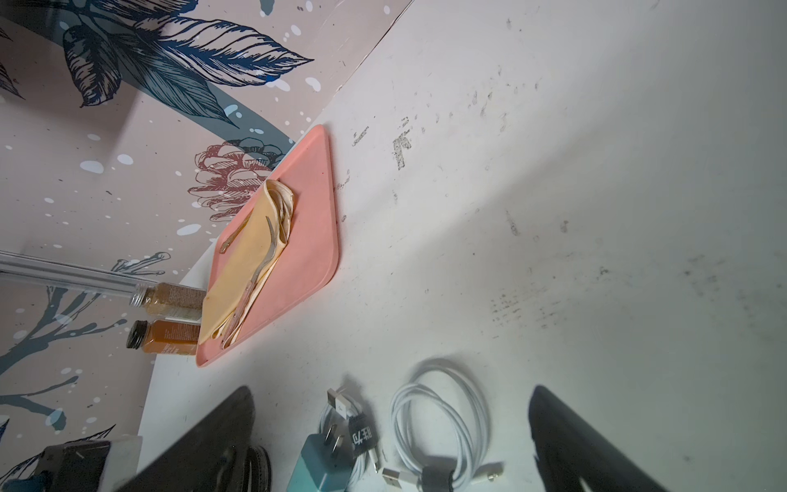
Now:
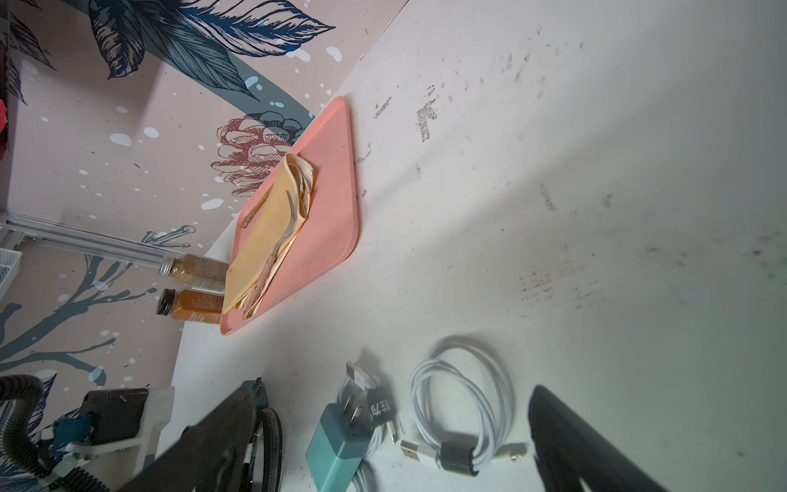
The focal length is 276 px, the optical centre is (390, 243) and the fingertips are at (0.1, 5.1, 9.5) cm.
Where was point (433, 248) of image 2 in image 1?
[410, 272]
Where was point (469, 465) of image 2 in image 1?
[449, 489]
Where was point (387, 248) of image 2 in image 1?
[366, 272]
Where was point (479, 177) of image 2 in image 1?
[451, 204]
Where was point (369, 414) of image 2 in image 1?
[351, 443]
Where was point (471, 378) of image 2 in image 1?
[448, 401]
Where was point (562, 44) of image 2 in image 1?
[520, 85]
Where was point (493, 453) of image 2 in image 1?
[471, 475]
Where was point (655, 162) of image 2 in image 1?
[602, 191]
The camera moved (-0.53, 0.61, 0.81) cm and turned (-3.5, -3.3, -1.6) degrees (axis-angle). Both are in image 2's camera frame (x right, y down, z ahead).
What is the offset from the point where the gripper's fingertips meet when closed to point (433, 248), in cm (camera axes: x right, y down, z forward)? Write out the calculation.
Same point in image 1: (410, 272)
Lens distortion: small
Without the rotation = (410, 272) rotated by (3.5, 3.3, 1.6) degrees = (425, 256)
Disparity in x = 425 - 433 = -8 px, too small to triangulate
Estimated depth: about 24.3 cm
Right of the camera = (x - centre x) * depth / focal length = (433 - 390) * 24.3 / 276 = 3.8 cm
Down from the camera = (y - centre y) * depth / focal length = (248 - 243) * 24.3 / 276 = 0.4 cm
Offset = (right, down, depth) - fingertips = (3.8, 0.4, 24.3) - (0.1, 5.1, 9.5) = (3.7, -4.7, 14.8) cm
Between the fingers? no
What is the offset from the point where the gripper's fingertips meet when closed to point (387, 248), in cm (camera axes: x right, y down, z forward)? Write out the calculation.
Same point in image 1: (366, 272)
Lens distortion: small
Without the rotation = (366, 272) rotated by (3.5, 3.3, 1.6) degrees = (381, 255)
Disparity in y = 255 - 248 = 7 px, too small to triangulate
Estimated depth: about 28.2 cm
Right of the camera = (x - centre x) * depth / focal length = (387 - 390) * 28.2 / 276 = -0.3 cm
Down from the camera = (y - centre y) * depth / focal length = (248 - 243) * 28.2 / 276 = 0.5 cm
Offset = (right, down, depth) - fingertips = (-0.3, 0.5, 28.2) - (0.1, 5.1, 9.5) = (-0.4, -4.6, 18.7) cm
Between the fingers? no
